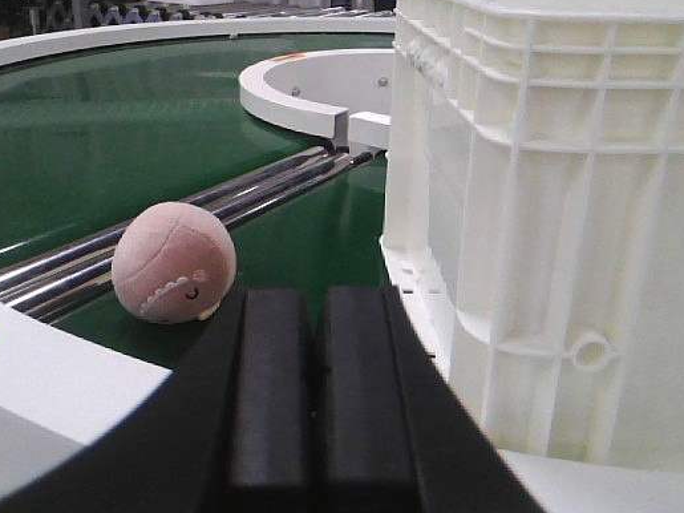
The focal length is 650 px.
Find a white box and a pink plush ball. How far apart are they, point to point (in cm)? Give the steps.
White box: pixel (566, 209), depth ≈ 26.8 cm
Pink plush ball: pixel (175, 263), depth ≈ 42.3 cm
Gap in the image plane ≈ 19.7 cm
Depth gap = 42.3 - 26.8 = 15.5 cm
Total distance = √(gap in the image plane² + depth gap²) = √(19.7² + 15.5²) = 25.1 cm
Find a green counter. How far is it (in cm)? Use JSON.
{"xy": [61, 144], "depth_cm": 80.9}
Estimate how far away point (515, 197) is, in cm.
26.8
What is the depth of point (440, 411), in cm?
8.3
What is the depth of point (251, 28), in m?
1.462
